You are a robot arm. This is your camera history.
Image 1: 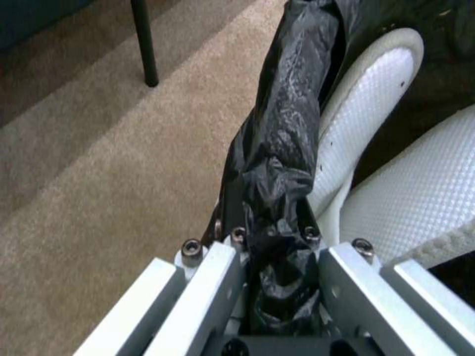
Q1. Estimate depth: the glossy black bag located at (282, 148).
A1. 114 mm or so.

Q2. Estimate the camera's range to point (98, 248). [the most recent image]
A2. That's 371 mm.

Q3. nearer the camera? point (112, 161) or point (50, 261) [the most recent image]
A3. Point (50, 261) is nearer.

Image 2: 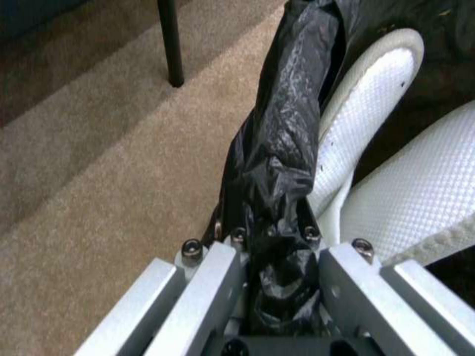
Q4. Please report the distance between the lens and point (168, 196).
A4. Roughly 367 mm from the viewpoint.

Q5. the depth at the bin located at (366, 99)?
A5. I'd say 157 mm.

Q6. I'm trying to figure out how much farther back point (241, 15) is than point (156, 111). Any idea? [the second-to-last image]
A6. That's about 153 mm.

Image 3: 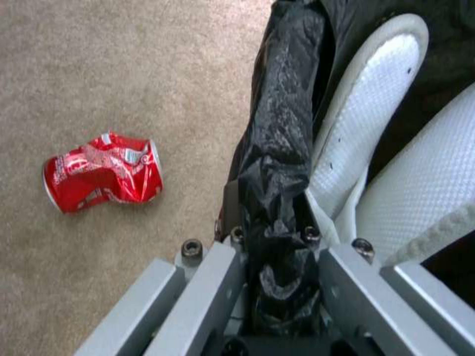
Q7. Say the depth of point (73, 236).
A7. 308 mm or so.

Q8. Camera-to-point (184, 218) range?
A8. 341 mm from the camera.

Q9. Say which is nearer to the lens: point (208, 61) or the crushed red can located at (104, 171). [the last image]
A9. The crushed red can located at (104, 171) is nearer the lens.

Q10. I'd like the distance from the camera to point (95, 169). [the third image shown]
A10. That's 285 mm.

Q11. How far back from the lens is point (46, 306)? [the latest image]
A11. Maybe 282 mm.

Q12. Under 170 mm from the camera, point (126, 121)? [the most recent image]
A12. No.

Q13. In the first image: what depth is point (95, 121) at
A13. Roughly 448 mm.

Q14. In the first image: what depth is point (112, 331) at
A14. 64 mm or so.

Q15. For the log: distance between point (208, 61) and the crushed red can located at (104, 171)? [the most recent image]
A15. It's about 226 mm.

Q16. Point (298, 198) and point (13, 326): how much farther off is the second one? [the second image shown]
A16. About 185 mm further away.

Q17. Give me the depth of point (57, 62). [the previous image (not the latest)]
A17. It's about 418 mm away.

